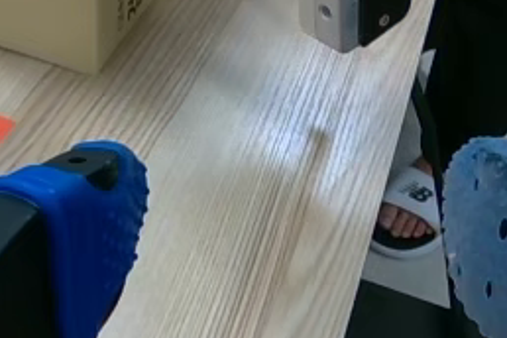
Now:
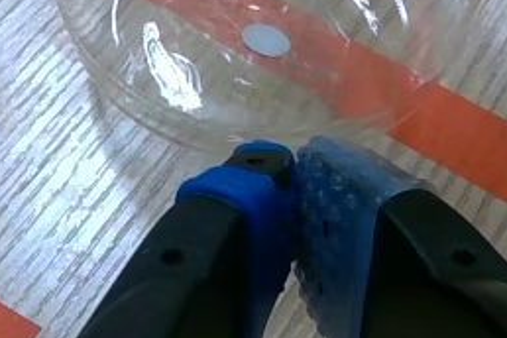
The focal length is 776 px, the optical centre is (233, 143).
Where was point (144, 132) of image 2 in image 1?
out of view
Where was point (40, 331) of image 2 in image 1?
out of view
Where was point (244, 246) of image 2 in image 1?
on the gripper
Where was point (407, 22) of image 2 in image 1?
out of view
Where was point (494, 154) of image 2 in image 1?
out of view
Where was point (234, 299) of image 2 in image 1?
on the gripper
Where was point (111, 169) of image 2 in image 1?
out of view
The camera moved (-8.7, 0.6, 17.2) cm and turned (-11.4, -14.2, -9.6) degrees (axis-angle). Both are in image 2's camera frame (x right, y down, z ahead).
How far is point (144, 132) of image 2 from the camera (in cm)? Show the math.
Same point in image 1: out of view, so can't triangulate
Depth by eye ≈ 18.0 cm
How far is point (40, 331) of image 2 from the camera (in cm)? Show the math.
Same point in image 1: out of view, so can't triangulate
Depth by eye ≈ 15.6 cm
